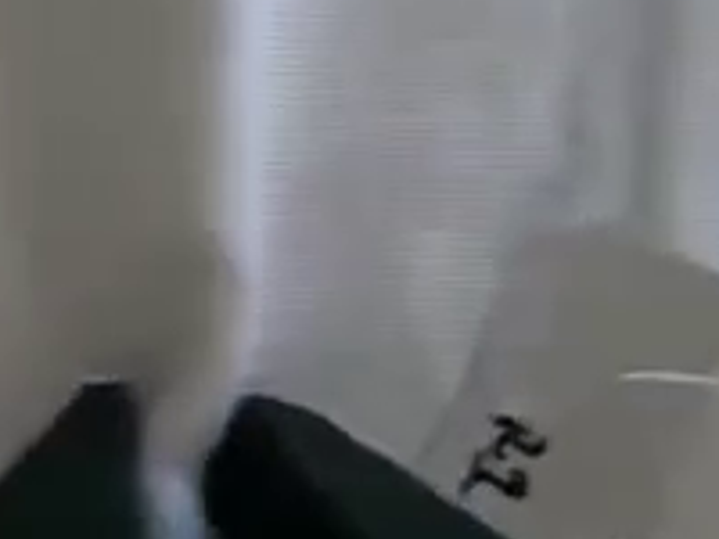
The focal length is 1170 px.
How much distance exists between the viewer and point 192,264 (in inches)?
4.63

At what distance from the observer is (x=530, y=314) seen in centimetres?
12.3

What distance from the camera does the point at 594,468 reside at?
0.120 m

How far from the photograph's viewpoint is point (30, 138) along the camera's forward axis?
0.388 feet

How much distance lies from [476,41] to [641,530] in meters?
0.050

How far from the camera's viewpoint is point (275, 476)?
9.3 cm

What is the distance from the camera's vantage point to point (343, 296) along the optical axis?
0.395 ft

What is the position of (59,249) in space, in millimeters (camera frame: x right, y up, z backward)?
(-31, 2, -118)

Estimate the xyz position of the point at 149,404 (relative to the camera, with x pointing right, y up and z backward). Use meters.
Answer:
(-0.021, -0.014, -0.116)

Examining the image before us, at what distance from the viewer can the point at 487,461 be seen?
0.119 metres

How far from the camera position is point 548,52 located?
0.125 m

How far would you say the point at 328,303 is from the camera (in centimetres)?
12.0

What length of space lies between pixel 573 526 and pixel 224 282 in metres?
0.040

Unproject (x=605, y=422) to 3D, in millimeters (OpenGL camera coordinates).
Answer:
(23, -15, -121)

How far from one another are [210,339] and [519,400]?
0.101ft
